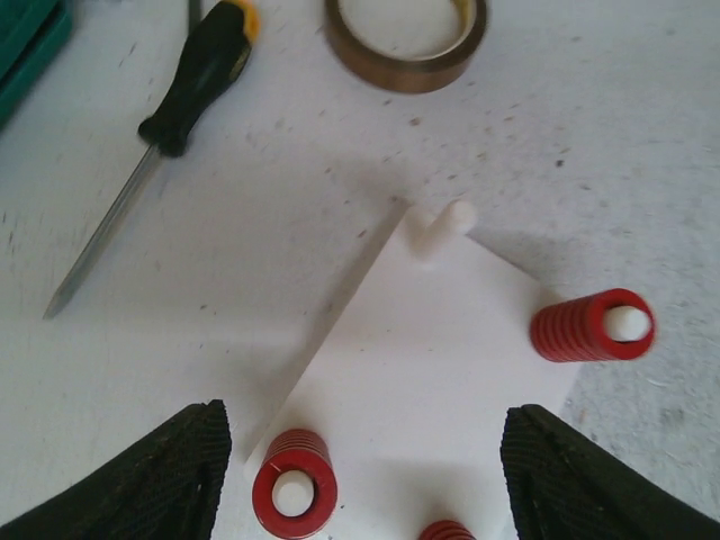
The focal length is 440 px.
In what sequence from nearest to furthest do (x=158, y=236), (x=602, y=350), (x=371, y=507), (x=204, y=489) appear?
(x=204, y=489), (x=602, y=350), (x=371, y=507), (x=158, y=236)

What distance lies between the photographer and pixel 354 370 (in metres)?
0.22

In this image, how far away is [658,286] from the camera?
0.26m

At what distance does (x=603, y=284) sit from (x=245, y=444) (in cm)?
21.5

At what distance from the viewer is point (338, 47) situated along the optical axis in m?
0.26

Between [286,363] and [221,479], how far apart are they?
0.13 metres

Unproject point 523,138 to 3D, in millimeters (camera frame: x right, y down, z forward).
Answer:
(96, -84, 267)

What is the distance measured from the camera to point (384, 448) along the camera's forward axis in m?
0.21

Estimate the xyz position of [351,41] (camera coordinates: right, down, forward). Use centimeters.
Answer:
(-0.9, -13.3, 24.7)

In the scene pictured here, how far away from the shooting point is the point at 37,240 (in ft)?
0.73

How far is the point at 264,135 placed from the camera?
24.9cm

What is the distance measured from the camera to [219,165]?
0.795 ft

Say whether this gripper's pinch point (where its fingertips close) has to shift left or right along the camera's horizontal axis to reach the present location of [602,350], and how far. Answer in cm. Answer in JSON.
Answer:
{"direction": "right", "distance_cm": 9.5}

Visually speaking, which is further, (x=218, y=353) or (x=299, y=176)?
(x=299, y=176)

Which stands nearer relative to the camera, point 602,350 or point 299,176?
point 602,350

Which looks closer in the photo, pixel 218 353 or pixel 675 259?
pixel 218 353

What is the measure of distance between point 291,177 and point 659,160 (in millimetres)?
230

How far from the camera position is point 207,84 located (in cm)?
23.0

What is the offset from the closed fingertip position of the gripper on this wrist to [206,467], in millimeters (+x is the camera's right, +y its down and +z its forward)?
(-32, 4, -11)

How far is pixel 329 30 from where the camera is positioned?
0.25 meters

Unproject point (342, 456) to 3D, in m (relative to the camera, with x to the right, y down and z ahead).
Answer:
(-0.012, 0.087, 0.211)

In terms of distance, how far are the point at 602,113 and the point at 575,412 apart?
0.612 ft

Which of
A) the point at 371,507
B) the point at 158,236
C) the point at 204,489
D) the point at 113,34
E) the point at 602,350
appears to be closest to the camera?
the point at 204,489

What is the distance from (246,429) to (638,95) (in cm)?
31.4

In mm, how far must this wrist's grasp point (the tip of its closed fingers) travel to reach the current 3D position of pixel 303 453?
76

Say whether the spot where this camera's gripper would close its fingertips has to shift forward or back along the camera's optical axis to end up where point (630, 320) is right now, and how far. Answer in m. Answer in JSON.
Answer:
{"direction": "forward", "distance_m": 0.077}

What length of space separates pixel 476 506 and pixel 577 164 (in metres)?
0.20
